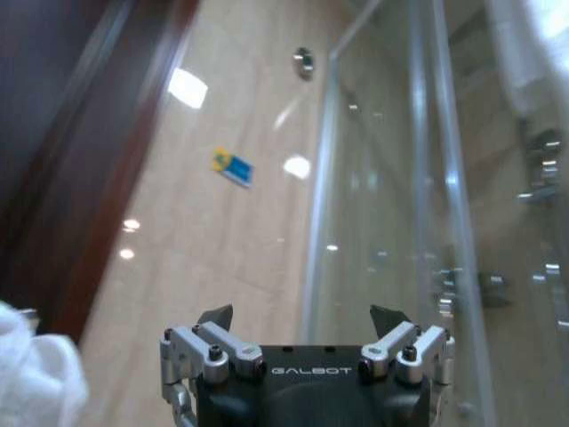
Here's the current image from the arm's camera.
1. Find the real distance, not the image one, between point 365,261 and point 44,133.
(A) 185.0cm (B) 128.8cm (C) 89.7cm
C
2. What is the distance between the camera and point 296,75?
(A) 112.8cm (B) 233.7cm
A
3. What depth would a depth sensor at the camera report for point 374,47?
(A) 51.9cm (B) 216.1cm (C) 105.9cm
C
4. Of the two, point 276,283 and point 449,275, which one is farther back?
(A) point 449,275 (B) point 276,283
B
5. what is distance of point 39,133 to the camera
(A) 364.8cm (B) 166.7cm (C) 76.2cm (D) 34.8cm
C
